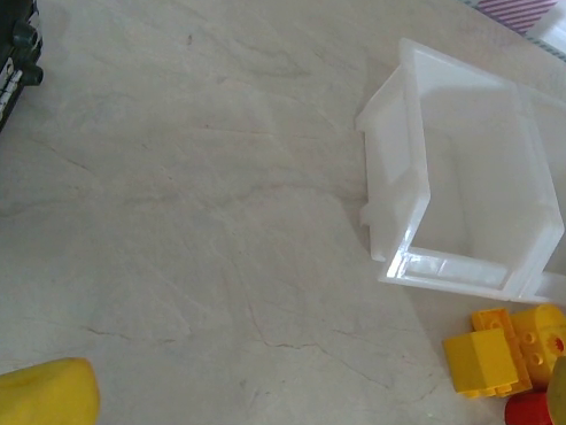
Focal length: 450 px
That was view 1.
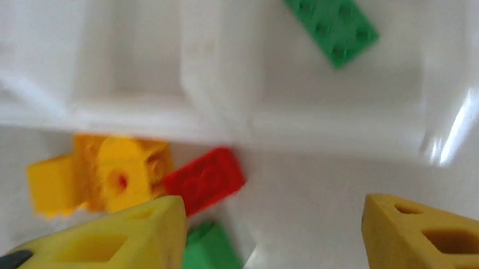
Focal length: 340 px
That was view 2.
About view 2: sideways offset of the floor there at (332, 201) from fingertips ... 41 mm right.
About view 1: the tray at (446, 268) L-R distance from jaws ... 89 mm right.
